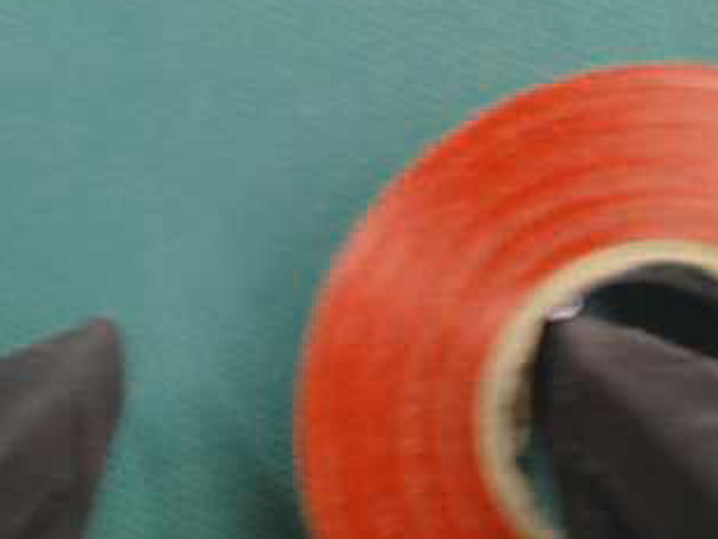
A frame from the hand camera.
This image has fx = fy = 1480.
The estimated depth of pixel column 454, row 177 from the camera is 154 millimeters.
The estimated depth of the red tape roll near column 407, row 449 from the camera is 149 millimeters.
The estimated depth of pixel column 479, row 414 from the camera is 149 millimeters.
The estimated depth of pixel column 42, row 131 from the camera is 177 millimeters.
